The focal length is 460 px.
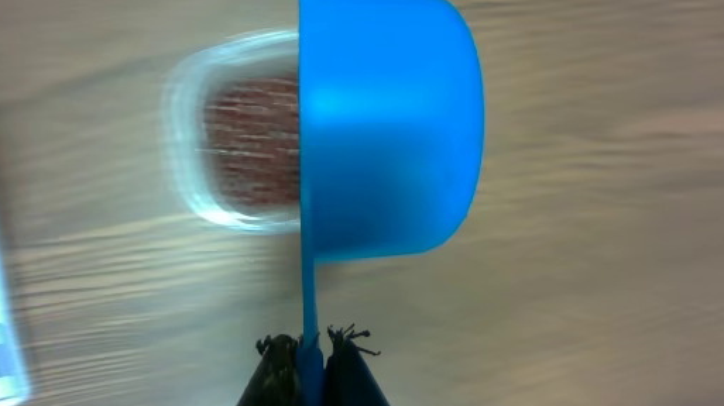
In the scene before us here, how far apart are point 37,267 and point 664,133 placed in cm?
51.1

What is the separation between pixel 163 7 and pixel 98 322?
0.236 metres

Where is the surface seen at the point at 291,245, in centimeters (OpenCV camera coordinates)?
(-5.4, 3.3, 34.7)

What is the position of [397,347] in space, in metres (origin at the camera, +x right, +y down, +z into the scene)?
(0.027, 0.114, 0.366)

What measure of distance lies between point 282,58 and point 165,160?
118mm

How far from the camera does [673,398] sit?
1.366ft

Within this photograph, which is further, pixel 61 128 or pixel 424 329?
pixel 424 329

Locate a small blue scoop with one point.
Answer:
[388,120]

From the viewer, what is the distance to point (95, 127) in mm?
315

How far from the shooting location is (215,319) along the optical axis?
337 millimetres

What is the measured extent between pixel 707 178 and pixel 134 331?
1.606ft

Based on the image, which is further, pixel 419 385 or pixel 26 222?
pixel 419 385

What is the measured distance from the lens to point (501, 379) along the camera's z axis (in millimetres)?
384

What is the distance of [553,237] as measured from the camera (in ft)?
1.280

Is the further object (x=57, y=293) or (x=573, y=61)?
(x=573, y=61)

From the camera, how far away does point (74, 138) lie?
312 millimetres

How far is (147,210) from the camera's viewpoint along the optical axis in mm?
324

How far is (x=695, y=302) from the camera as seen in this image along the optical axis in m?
0.418
